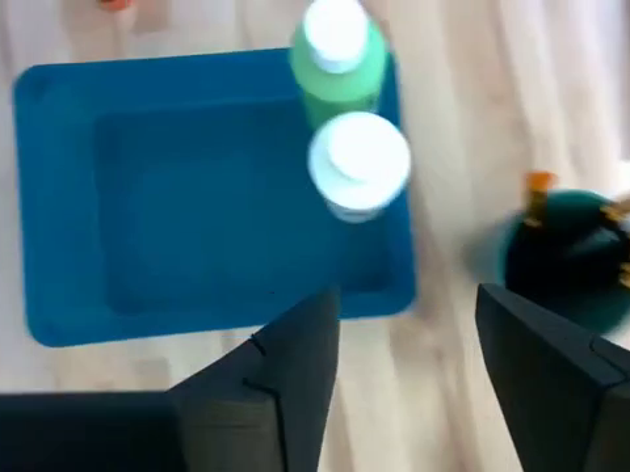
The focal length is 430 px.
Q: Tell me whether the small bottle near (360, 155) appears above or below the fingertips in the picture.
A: Above.
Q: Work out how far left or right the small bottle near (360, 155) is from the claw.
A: Left 1.8 centimeters.
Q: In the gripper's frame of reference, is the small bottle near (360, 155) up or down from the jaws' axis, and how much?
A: Up 2.1 centimeters.
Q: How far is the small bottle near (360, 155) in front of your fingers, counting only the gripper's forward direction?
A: Approximately 9.2 centimeters.
